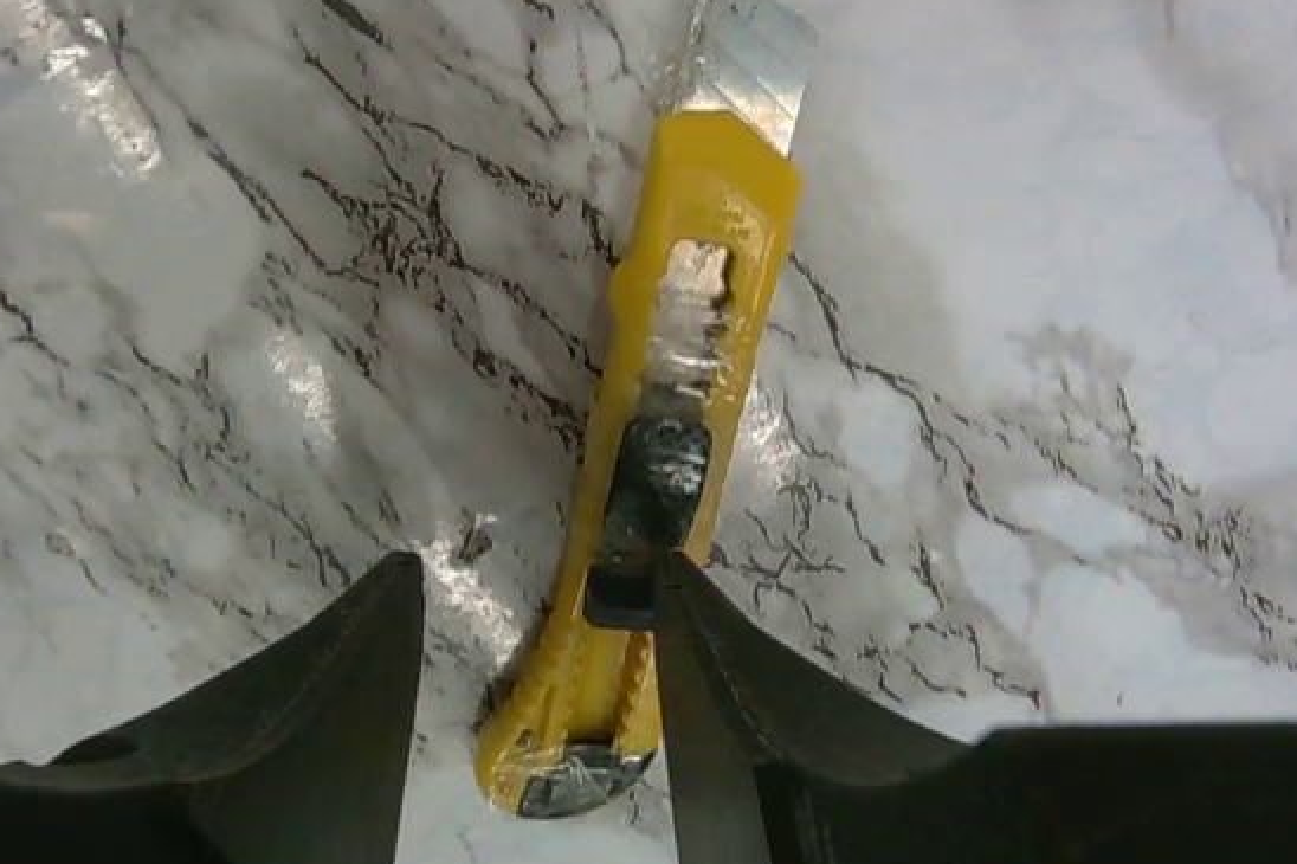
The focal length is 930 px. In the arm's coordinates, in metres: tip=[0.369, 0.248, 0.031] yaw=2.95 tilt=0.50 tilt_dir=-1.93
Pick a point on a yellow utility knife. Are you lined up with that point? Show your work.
Yellow utility knife: pixel (576, 730)
Spot straight below the gripper: (531, 532)
Error right in the image ~ 0.007 m
Error up in the image ~ -0.038 m
Image right, in the arm's axes = (cos(yaw), sin(yaw)) = (cos(2.95), sin(2.95)) = (-0.982, 0.190)
Image up, in the arm's axes = (-sin(yaw), cos(yaw)) = (-0.190, -0.982)
Move = error right * image right + error up * image up = 0.007 * (-0.982, 0.190) + (-0.038) * (-0.190, -0.982) = (0.000, 0.039) m
Goal = tip + move = (0.369, 0.248) + (0.000, 0.039) = (0.369, 0.287) m
Distance to move = sqrt(0.000**2 + 0.039**2) = 0.039 m
Lined up (within 0.02 m)? 0.039 >= 0.02, so no
